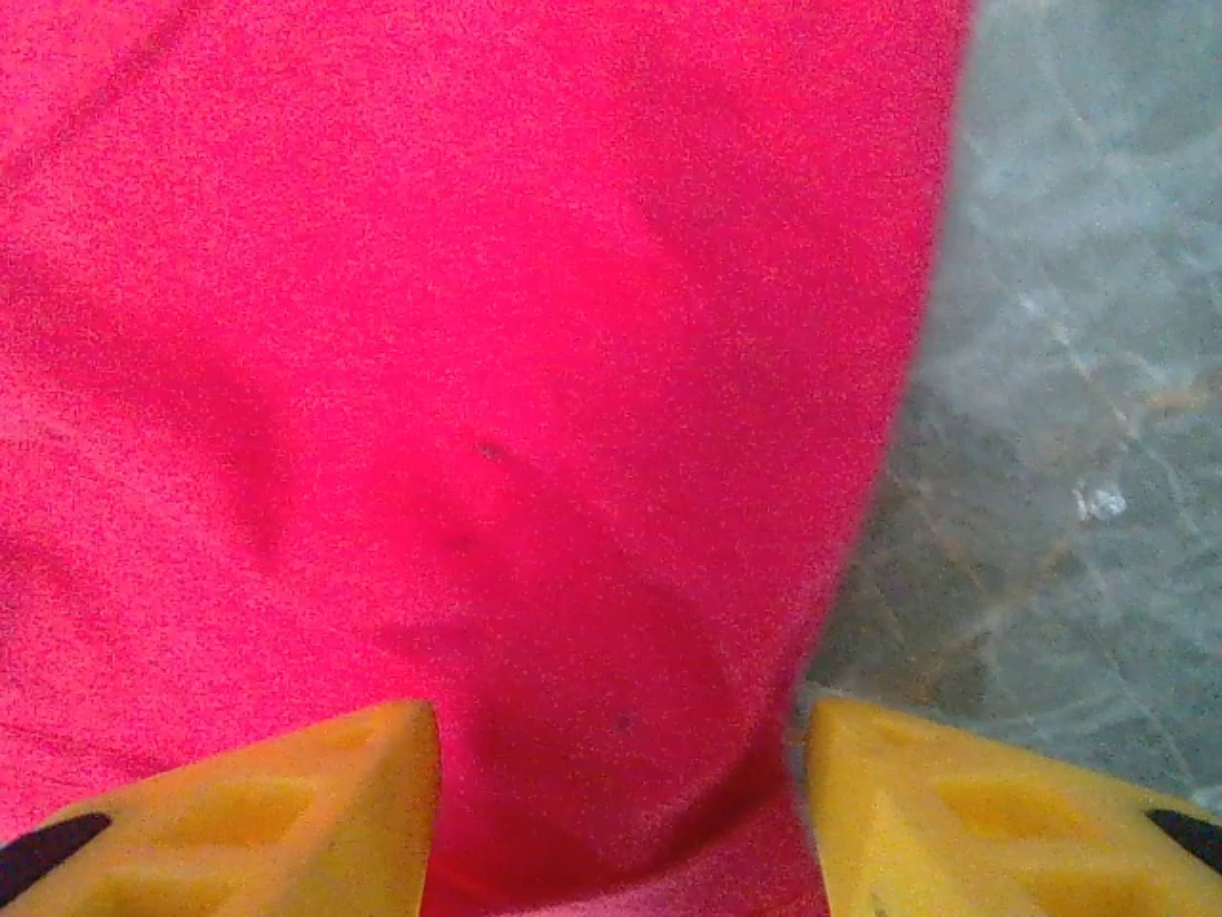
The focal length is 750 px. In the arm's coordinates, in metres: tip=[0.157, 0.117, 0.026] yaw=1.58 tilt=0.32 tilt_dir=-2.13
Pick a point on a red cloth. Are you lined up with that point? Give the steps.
Red cloth: pixel (455, 344)
Where the gripper would land: (642, 684)
Error right in the image ~ -0.027 m
Error up in the image ~ 0.046 m
Image right, in the arm's axes = (cos(yaw), sin(yaw)) = (cos(1.58), sin(1.58)) = (-0.009, 1.000)
Image up, in the arm's axes = (-sin(yaw), cos(yaw)) = (-1.000, -0.009)
Move = error right * image right + error up * image up = -0.027 * (-0.009, 1.000) + 0.046 * (-1.000, -0.009) = (-0.046, -0.027) m
Target = tip + move = (0.157, 0.117) + (-0.046, -0.027) = (0.111, 0.090) m
Distance to move = sqrt((-0.046)**2 + (-0.027)**2) = 0.053 m
Lined up (within 0.02 m)? 0.053 >= 0.02, so no
